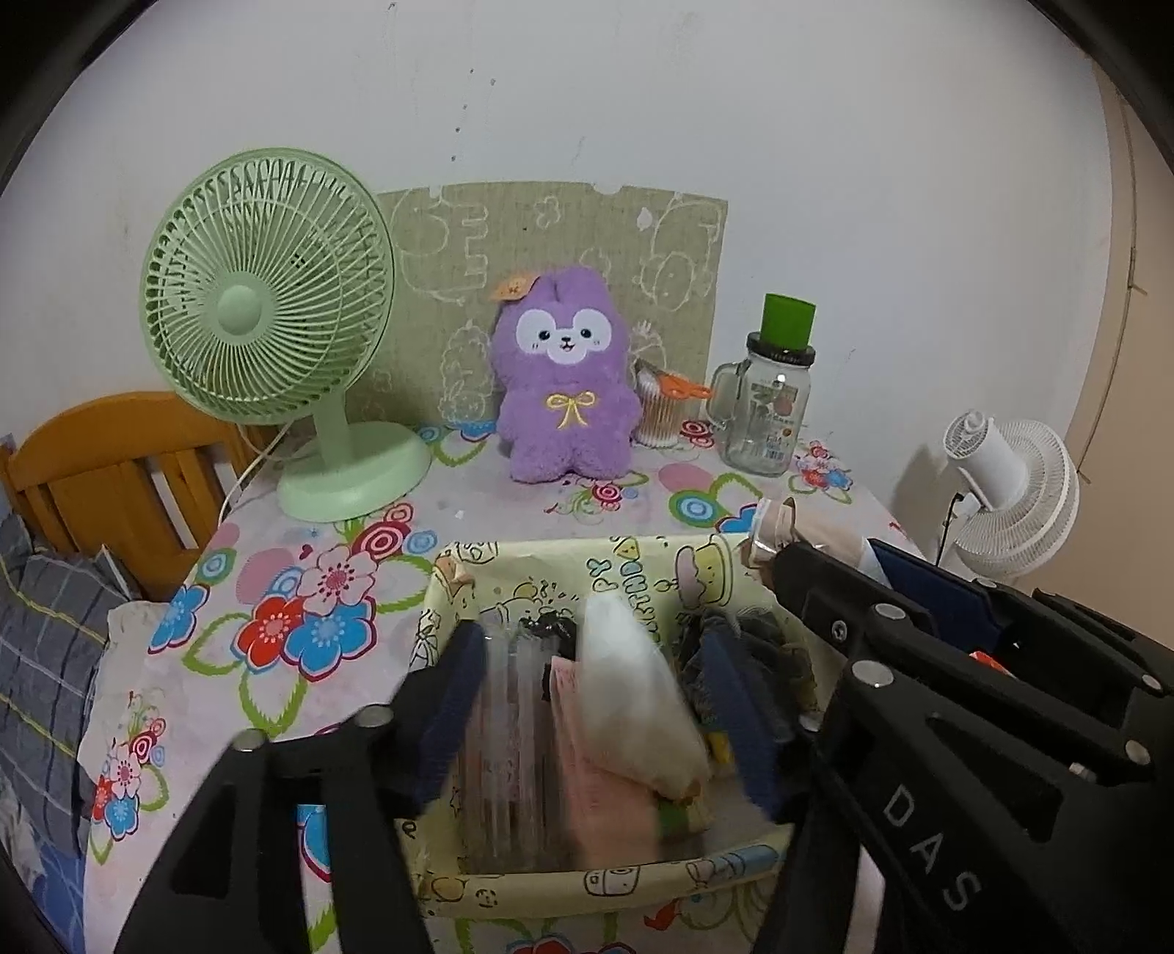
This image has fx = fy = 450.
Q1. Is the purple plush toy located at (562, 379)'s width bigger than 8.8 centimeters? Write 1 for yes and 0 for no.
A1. 1

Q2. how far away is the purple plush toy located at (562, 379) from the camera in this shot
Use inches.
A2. 15.5 inches or so.

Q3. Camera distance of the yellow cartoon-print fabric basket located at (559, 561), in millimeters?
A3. That's 210 millimeters.

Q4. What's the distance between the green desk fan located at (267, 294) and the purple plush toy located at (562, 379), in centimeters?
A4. Around 26.0 centimeters, point to point.

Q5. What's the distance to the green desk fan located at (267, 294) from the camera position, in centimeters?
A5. Approximately 20.9 centimeters.

